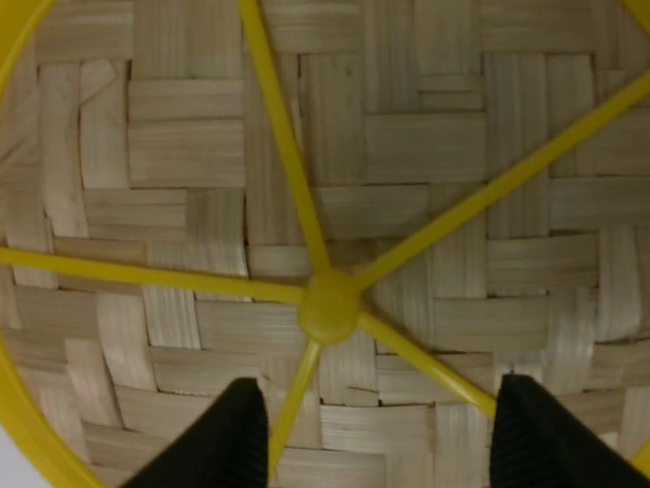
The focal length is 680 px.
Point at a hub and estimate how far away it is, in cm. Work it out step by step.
Pixel: (330, 305)
Edge pixels: (319, 342), (342, 273)
Size in pixels = √((342 − 319)² + (342 − 273)²) = 73 px
Actual size ≈ 1.9 cm
Depth = focal length × actual size / size in pixels = 680 × 1.9 / 73 = 17.7 cm
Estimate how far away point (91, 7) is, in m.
0.178
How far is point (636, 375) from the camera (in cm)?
19.0
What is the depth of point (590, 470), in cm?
8.5
